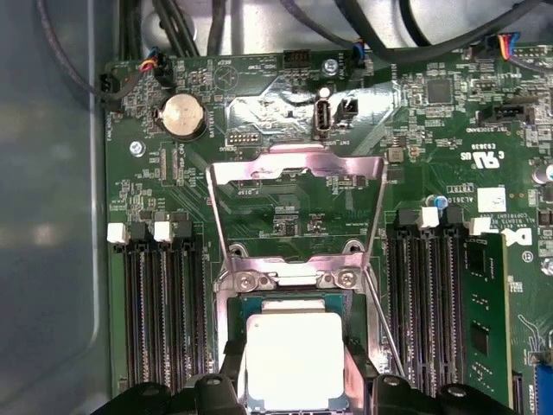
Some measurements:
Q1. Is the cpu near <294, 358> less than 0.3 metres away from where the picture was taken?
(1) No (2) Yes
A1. (2)

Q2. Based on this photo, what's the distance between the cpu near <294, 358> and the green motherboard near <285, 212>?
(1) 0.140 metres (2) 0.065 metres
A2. (2)

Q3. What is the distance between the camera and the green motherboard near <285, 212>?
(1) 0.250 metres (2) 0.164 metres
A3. (2)

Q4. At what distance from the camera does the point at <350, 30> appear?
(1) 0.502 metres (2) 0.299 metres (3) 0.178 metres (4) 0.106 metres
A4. (3)

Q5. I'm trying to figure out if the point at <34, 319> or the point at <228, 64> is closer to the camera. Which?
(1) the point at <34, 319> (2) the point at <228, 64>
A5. (1)

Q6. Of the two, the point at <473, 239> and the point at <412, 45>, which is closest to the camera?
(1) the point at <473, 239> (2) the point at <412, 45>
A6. (1)

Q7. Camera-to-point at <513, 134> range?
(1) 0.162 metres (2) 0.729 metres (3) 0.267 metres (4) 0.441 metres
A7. (1)

